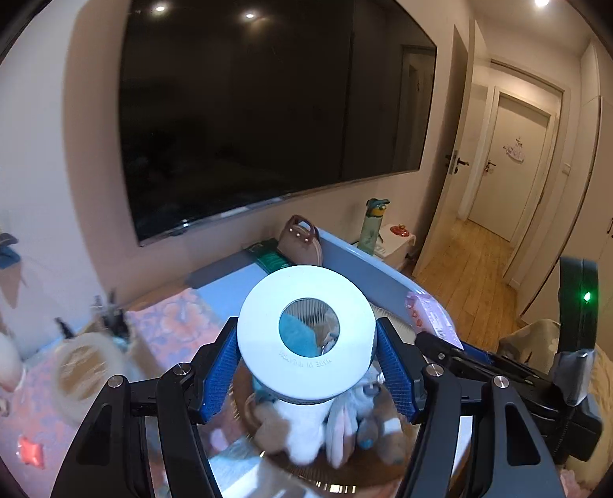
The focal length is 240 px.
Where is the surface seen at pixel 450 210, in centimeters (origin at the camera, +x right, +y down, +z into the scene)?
(116.0, -31.9, 169.8)

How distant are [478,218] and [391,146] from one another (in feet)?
10.954

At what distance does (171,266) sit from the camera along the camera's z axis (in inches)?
16.76

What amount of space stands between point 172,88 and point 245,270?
378 millimetres

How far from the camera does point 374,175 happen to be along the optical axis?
0.634m

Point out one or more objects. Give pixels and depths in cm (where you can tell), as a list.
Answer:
- white ring-shaped roll (308, 350)
- large dark television (270, 113): 32.7 cm
- pink flowered cloth (171, 326): 33.9 cm

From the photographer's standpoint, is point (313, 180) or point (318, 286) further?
point (313, 180)

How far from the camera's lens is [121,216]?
30.9cm

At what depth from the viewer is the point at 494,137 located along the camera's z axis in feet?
7.654

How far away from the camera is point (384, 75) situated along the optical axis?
46.8cm

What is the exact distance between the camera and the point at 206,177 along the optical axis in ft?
0.994

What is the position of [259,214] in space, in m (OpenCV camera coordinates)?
(-0.107, -0.079, 0.550)

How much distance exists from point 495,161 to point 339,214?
3222mm

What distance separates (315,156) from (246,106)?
0.581ft

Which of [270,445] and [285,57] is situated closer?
[270,445]

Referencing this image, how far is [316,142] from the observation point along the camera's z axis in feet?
1.390

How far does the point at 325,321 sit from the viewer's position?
0.391 feet

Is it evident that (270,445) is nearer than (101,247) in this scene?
Yes
